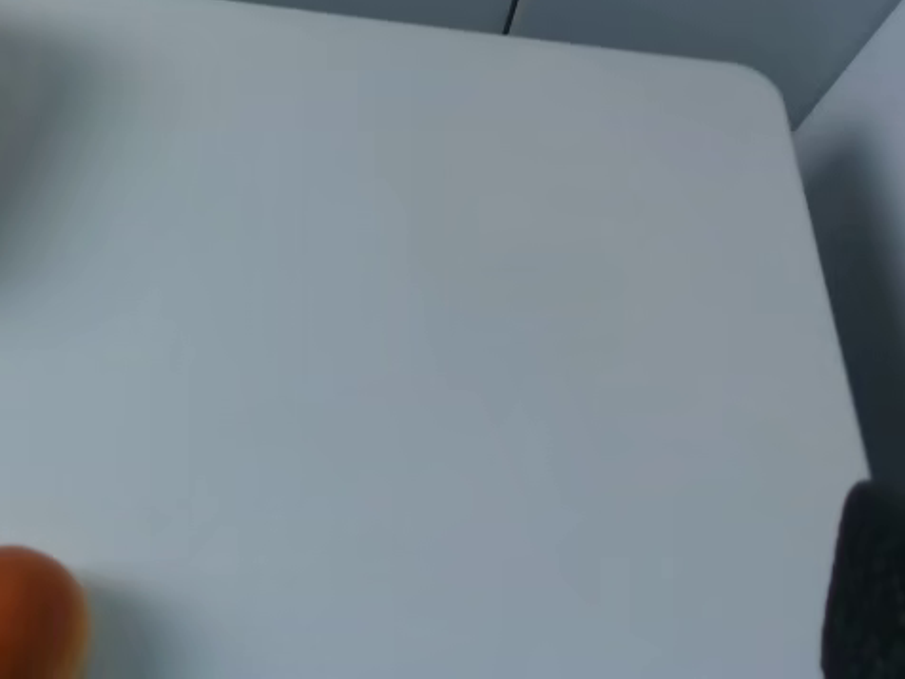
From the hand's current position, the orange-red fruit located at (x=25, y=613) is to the left.
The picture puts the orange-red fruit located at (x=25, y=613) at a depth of 425mm.
